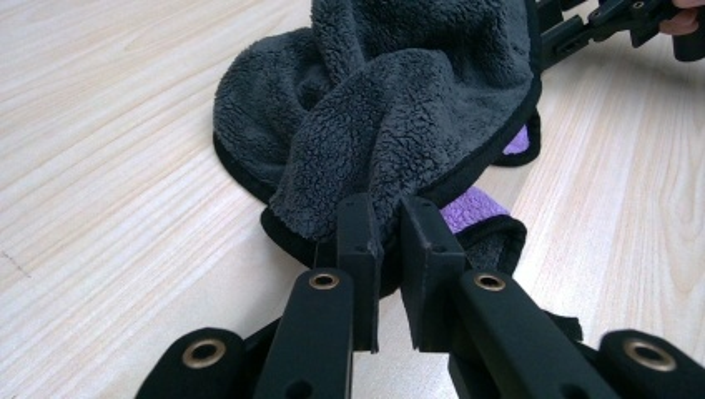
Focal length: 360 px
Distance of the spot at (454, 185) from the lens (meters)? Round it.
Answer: 0.13
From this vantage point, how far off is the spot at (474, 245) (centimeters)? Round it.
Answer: 17
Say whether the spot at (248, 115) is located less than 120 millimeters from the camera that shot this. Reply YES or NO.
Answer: NO.
